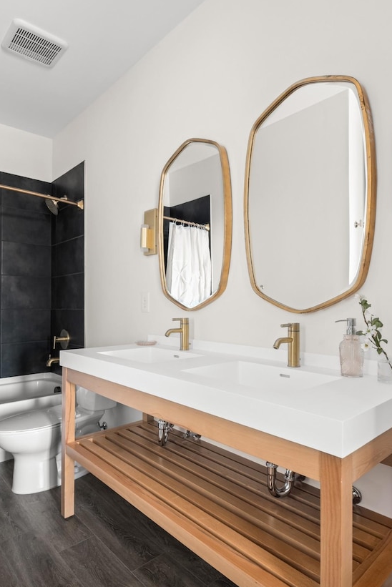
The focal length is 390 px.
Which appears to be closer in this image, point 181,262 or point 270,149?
point 270,149

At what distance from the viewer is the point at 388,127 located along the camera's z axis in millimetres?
1188

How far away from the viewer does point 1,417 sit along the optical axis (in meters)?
2.58

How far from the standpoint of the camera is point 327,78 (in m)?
1.32

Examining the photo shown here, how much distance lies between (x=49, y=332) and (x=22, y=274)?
21.1 inches

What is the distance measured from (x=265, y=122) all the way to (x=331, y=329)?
85 cm

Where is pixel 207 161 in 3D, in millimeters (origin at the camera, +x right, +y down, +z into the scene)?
(52, -613, 1823)

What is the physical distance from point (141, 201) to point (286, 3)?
3.91 ft

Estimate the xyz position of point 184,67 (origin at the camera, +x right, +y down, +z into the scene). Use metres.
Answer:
(-0.06, -1.15, 1.99)

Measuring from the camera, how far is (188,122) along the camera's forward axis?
195 centimetres

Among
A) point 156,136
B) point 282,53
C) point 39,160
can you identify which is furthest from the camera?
point 39,160

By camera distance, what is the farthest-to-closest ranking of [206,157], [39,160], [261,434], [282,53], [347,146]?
[39,160] → [206,157] → [282,53] → [347,146] → [261,434]

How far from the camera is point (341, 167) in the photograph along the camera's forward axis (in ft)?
4.25

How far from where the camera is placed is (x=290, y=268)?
4.80 ft

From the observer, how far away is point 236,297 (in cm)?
169

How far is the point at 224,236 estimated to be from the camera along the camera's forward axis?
5.67 ft

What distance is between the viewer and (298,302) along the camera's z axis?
4.69ft

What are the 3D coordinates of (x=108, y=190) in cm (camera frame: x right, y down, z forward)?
(-58, -68, 261)

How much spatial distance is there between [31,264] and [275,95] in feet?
8.22

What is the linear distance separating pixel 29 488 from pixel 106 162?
2.01m

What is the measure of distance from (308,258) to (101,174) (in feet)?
5.91

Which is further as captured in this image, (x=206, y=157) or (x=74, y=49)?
(x=74, y=49)

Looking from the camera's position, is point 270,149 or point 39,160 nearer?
point 270,149
